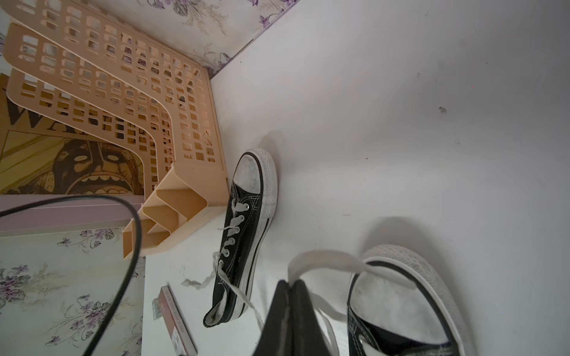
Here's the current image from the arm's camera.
The straight-line distance between the gripper tips and the toe cap at 389,302 is 105 millimeters.
